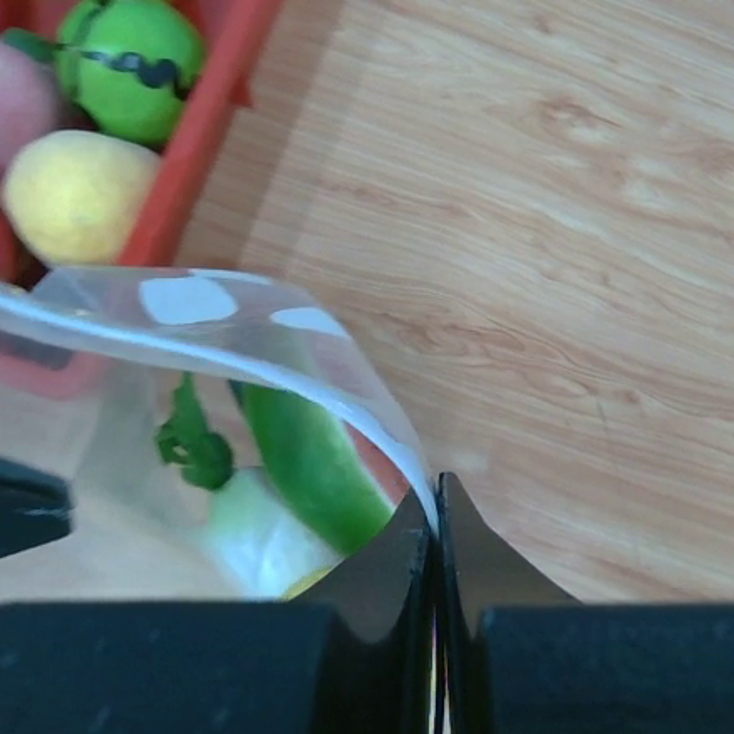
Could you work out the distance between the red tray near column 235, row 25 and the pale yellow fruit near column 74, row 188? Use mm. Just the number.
126

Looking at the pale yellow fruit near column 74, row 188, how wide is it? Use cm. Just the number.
6.9

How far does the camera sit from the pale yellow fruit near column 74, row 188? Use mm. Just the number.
329

